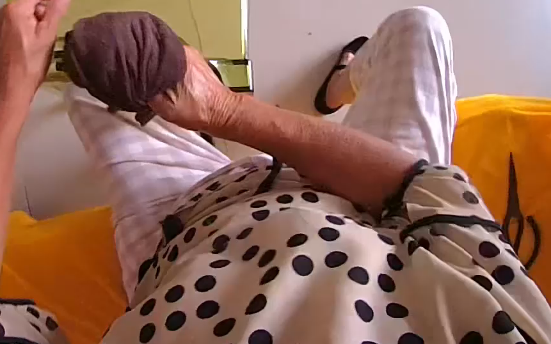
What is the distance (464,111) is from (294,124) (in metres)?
0.34

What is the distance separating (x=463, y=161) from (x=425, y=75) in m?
0.13

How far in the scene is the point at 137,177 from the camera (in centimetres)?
51.3

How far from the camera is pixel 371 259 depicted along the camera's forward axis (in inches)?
10.26

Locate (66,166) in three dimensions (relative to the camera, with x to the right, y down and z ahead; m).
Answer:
(-0.638, 0.000, 1.095)

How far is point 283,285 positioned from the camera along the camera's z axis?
24.5 cm

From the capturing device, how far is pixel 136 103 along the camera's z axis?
336 millimetres

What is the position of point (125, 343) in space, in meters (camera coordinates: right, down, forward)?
(-0.100, 0.129, 0.251)

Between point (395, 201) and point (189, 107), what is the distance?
20.8 centimetres

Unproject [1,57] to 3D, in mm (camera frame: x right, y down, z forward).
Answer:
(-247, -97, 282)

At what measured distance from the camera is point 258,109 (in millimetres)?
384

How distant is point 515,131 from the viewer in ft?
1.70

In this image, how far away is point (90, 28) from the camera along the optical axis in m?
0.30

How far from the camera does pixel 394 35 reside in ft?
1.77

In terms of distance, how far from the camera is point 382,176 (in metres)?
0.36
